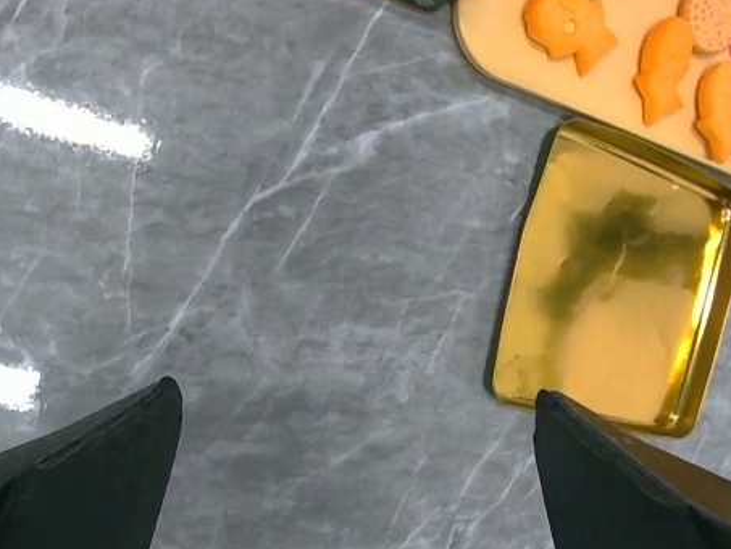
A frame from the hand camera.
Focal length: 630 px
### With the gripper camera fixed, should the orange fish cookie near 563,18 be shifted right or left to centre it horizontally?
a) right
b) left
b

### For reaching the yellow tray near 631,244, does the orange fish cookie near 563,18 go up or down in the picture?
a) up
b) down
b

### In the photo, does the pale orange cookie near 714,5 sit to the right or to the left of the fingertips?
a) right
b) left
a

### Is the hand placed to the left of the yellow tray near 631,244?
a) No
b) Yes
b

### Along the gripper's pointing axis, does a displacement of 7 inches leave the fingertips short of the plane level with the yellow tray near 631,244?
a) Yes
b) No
a

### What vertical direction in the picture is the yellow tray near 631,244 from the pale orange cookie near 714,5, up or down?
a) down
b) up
a

